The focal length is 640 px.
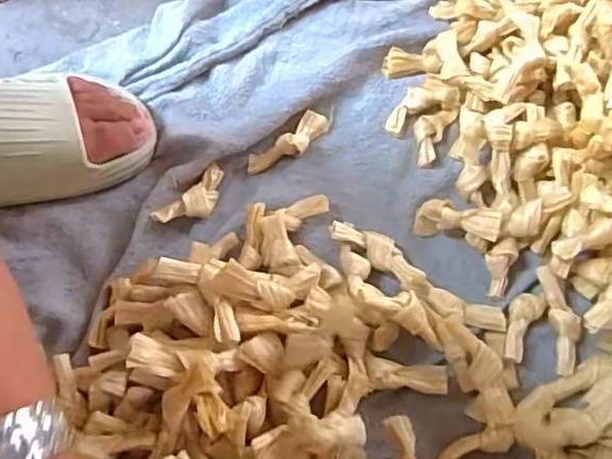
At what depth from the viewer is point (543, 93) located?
52.6 centimetres

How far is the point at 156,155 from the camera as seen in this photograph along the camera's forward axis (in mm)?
510

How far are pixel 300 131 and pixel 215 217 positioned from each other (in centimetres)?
9.9

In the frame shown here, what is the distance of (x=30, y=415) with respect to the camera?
22.5 centimetres

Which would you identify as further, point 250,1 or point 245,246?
point 250,1

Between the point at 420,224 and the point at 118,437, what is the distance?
261mm

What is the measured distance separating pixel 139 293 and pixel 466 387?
0.775 ft

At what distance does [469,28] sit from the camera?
53.6 cm

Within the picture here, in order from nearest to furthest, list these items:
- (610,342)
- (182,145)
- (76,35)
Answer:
(610,342), (182,145), (76,35)

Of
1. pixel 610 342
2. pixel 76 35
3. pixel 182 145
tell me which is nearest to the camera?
pixel 610 342

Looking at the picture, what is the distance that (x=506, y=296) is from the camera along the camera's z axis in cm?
46.7

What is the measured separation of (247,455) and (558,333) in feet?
0.763

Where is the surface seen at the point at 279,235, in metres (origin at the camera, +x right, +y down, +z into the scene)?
(-0.019, 0.004, 0.464)

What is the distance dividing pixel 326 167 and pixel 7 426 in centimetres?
34.2

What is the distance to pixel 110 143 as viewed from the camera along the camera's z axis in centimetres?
48.5

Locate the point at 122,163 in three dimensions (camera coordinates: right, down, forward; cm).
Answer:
(-14.3, -5.1, 49.4)

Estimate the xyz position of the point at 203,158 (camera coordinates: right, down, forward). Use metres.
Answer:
(-0.079, -0.055, 0.490)

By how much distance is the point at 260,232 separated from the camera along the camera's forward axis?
467mm

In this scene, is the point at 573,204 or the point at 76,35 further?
the point at 76,35

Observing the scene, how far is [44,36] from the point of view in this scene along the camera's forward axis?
561 millimetres

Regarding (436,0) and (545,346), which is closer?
(545,346)

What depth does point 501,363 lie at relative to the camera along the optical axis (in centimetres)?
43.5

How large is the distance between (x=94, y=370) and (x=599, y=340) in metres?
0.352
